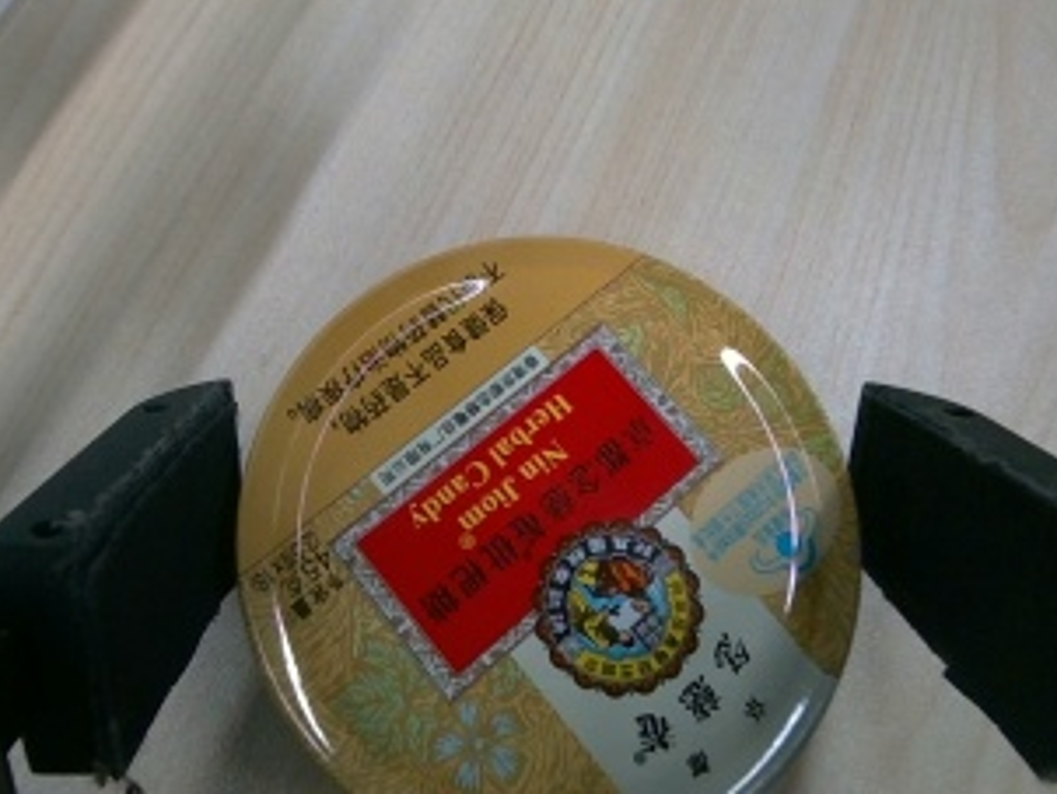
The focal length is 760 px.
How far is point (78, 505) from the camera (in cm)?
6.5
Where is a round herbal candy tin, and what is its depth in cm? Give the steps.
Location: (551, 522)
Opposite edges: (243, 514), (852, 514)
Size in the image = 852 - 243 = 609 px
Real size ~ 6.9 cm
Depth = focal length * real size / size in the image = 760 * 6.9 / 609 = 8.6 cm
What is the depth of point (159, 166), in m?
0.121
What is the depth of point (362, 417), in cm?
8.8
